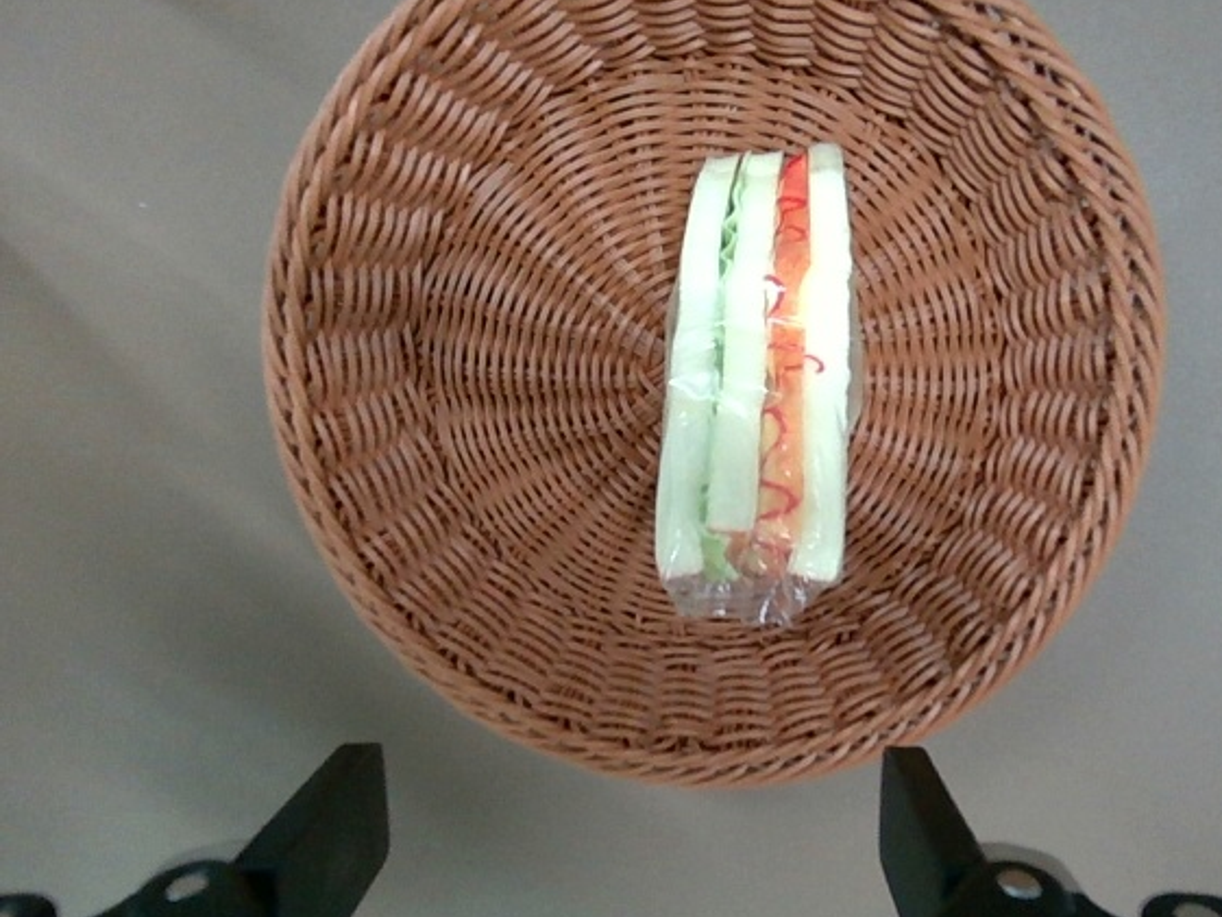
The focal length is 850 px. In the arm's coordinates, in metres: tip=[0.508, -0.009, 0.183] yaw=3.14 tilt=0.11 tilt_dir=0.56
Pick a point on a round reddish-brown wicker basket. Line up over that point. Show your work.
Round reddish-brown wicker basket: pixel (495, 166)
Where the gripper would land: (711, 517)
Error right in the picture ≈ -0.076 m
Error up in the picture ≈ 0.135 m
Picture right, in the arm's axes = (cos(yaw), sin(yaw)) = (cos(3.14), sin(3.14)) = (-1.000, 0.002)
Picture up, in the arm's axes = (-sin(yaw), cos(yaw)) = (-0.002, -1.000)
Move = error right × picture right + error up × picture up = -0.076 × (-1.000, 0.002) + 0.135 × (-0.002, -1.000) = (0.076, -0.135) m
New position = tip + move = (0.508, -0.009) + (0.076, -0.135) = (0.584, -0.144) m
Length of the move = √(0.076² + (-0.135)²) = 0.155 m
Lined up to begin with (within 0.02 m)? 0.155 ≥ 0.02, so no
